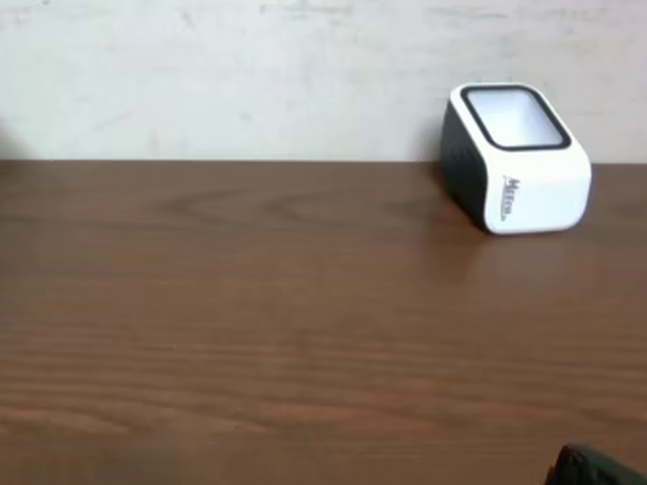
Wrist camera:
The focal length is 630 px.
### width of the white barcode scanner? Measure in cm. Number only.
11.9

